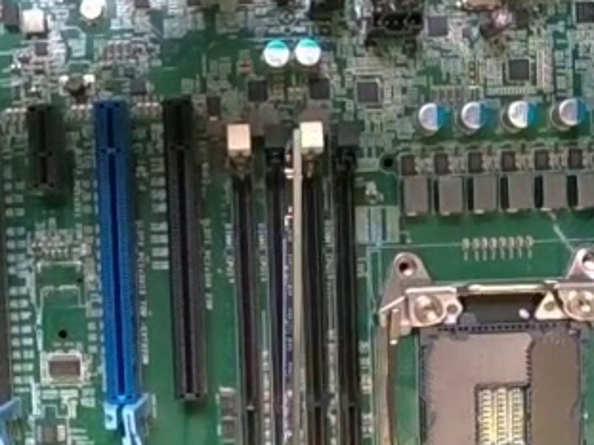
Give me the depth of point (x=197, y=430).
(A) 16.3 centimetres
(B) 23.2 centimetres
B
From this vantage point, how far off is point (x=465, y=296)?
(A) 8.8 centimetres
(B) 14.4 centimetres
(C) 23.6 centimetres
C
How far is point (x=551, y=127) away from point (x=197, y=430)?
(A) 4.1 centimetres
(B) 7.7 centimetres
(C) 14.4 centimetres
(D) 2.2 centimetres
C
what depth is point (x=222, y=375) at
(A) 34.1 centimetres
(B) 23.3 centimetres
B
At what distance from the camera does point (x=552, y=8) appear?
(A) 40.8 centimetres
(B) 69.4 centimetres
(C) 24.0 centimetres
C
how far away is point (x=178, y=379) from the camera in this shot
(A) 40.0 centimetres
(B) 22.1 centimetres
B
